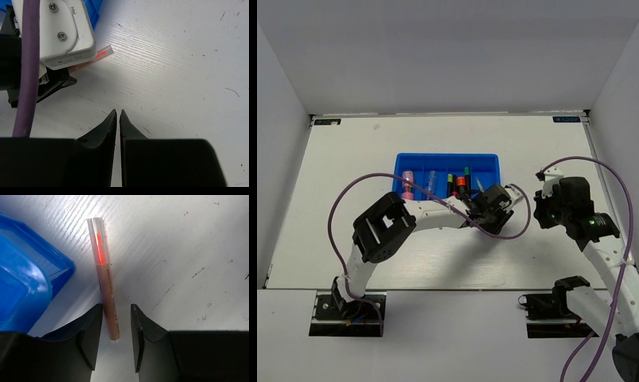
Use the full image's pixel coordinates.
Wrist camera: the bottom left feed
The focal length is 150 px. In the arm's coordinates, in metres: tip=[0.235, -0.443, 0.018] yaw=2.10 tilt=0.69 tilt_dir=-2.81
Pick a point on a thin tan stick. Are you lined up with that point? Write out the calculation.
Thin tan stick: at (107, 296)
Going straight down, the gripper lands at: (116, 307)
Error right in the image ≈ -0.009 m
Error up in the image ≈ 0.012 m
Image right, in the arm's axes = (cos(yaw), sin(yaw)) = (cos(2.10), sin(2.10)) = (-0.505, 0.863)
Image up, in the arm's axes = (-sin(yaw), cos(yaw)) = (-0.863, -0.505)
Move = error right · image right + error up · image up = -0.009 · (-0.505, 0.863) + 0.012 · (-0.863, -0.505) = (-0.006, -0.014) m
New position = tip + move = (0.235, -0.443) + (-0.006, -0.014) = (0.229, -0.457) m
Distance to move = √((-0.006)² + (-0.014)²) = 0.015 m
Lined up (within 0.02 m)? 0.015 < 0.02, so yes
